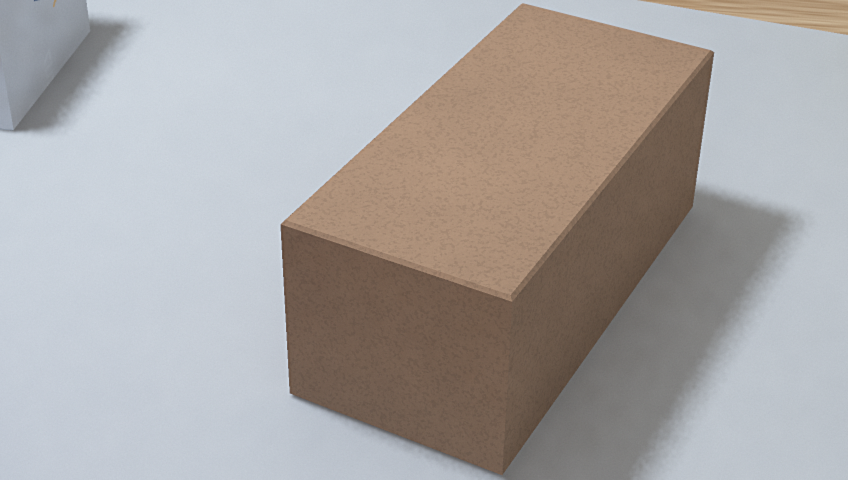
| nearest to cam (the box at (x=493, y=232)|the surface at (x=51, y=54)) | box at (x=493, y=232) |
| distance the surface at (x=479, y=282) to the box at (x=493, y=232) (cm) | 1.7 |
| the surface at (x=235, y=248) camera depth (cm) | 38.5 |
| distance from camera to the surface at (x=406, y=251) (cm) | 30.2 |
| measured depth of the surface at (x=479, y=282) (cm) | 29.4 |
